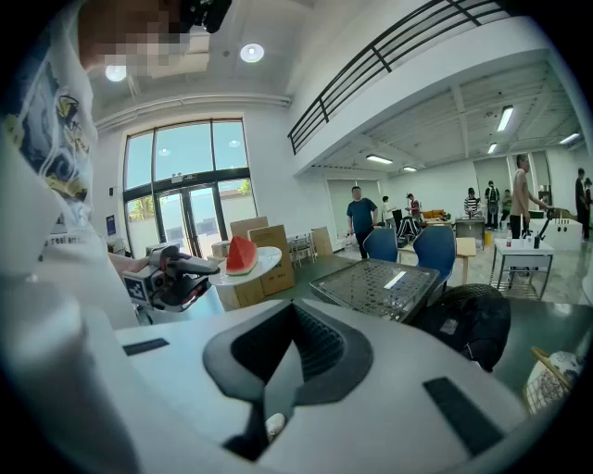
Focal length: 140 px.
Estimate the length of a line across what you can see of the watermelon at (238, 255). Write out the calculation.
Physical size ≈ 5.6 cm
Edge pixels: (227, 255), (256, 255)
Size in pixels = 256 − 227 = 29 px
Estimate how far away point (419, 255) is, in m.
1.110
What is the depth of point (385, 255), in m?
1.367
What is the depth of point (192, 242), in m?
3.112
